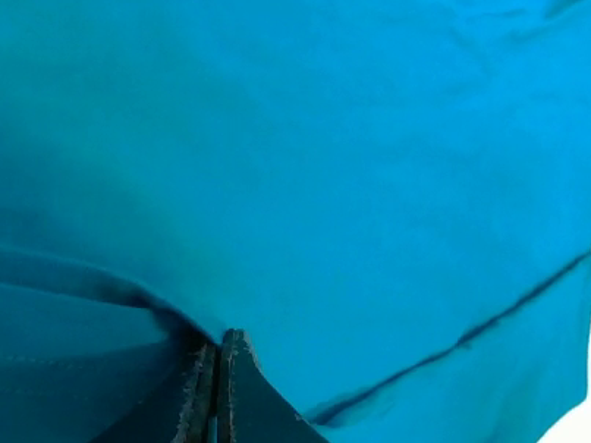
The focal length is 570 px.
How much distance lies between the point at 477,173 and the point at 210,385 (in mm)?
221

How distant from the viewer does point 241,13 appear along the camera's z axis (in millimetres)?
164

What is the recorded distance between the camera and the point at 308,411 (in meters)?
0.21

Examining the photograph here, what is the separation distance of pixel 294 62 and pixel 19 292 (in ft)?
0.36

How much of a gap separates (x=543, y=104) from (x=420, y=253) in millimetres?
145

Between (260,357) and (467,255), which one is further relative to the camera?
(467,255)

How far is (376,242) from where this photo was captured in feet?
0.76

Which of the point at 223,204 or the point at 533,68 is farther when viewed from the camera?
the point at 533,68

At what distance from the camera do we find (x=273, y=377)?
19.5cm

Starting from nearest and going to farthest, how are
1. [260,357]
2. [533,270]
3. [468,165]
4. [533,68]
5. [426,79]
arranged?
[260,357]
[426,79]
[468,165]
[533,68]
[533,270]

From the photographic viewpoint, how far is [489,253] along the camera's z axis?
313 millimetres

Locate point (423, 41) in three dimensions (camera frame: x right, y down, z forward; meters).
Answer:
(0.051, -0.073, 0.238)

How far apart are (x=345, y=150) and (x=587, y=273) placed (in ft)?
0.99

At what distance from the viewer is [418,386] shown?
26.8 cm

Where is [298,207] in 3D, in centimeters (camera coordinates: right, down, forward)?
(0.1, -0.5, 19.4)

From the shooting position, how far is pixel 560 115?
14.31 inches

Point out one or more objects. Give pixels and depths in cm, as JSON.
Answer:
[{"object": "teal cloth", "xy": [217, 106], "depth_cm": 16.2}]

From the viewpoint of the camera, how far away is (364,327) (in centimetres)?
23.2
